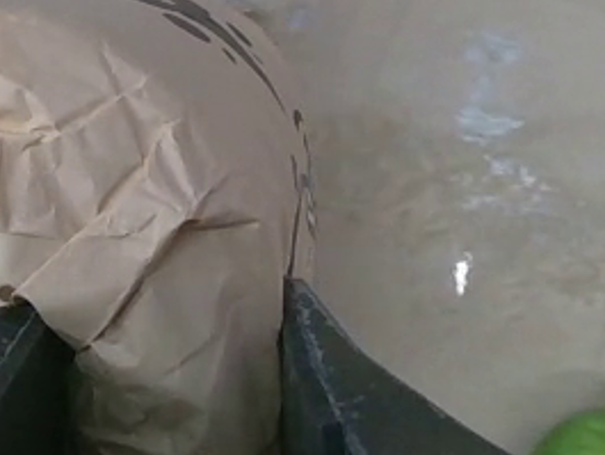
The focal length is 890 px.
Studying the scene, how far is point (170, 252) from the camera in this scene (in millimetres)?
121

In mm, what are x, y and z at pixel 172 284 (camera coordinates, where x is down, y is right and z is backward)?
(8, -18, -121)

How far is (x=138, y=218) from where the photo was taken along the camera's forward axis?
118 millimetres

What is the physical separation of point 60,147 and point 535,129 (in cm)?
36.3

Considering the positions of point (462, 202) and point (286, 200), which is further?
point (462, 202)

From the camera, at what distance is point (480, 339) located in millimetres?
446

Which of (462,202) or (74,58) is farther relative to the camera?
(462,202)

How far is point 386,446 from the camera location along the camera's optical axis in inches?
3.21

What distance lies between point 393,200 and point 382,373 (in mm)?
374

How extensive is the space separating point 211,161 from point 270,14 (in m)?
0.409

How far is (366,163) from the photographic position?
1.576 ft

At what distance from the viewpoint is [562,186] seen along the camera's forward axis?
1.438ft

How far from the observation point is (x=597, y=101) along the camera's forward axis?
1.429 ft

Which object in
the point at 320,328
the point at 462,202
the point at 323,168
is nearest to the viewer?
the point at 320,328

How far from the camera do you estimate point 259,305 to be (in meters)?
0.131

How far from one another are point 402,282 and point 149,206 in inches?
13.98

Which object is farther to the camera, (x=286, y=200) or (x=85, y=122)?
(x=286, y=200)

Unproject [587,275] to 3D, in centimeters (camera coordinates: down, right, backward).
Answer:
(2.1, 13.1, -42.9)

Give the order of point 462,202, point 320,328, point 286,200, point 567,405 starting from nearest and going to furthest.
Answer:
point 320,328 < point 286,200 < point 567,405 < point 462,202

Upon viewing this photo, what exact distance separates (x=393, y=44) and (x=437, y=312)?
0.471 feet

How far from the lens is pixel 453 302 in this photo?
454 mm

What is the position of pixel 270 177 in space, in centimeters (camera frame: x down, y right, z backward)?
(-0.8, -0.5, -13.5)
